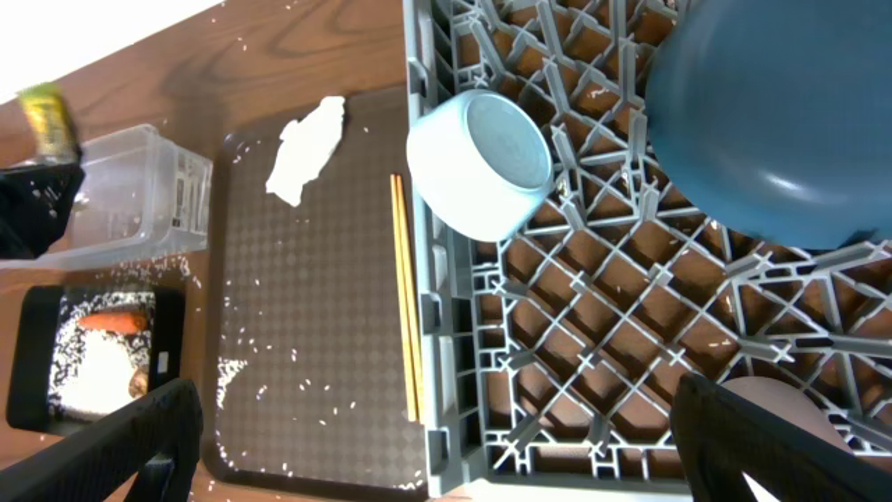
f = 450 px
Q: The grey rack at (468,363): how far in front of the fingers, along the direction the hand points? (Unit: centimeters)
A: 23.9 centimeters.
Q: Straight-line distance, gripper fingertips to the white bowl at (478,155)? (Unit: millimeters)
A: 231 millimeters.
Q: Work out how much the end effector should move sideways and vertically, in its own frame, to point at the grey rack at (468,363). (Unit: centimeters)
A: Right 2.2 centimeters; down 17.8 centimeters.
